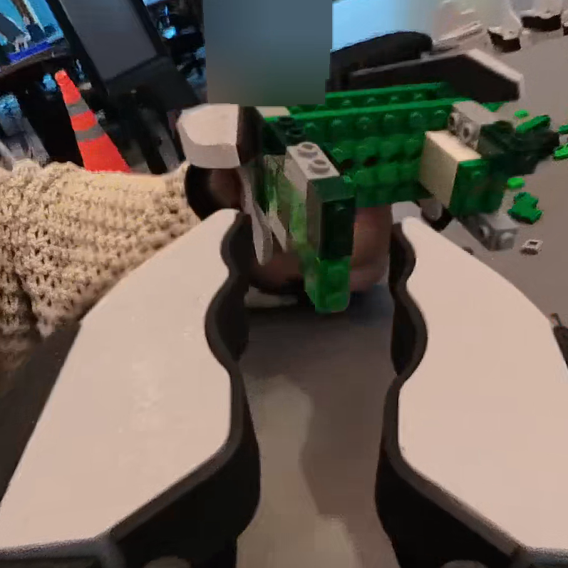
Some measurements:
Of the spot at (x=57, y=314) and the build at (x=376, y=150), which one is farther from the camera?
The spot at (x=57, y=314).

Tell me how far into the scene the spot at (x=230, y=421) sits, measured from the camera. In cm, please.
7.7 centimetres.

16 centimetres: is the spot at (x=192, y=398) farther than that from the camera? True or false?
False.

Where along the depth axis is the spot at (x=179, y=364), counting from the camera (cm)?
8.7 centimetres.

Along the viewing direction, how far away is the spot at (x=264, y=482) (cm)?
21.7 centimetres.

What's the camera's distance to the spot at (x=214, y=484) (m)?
0.070 metres.

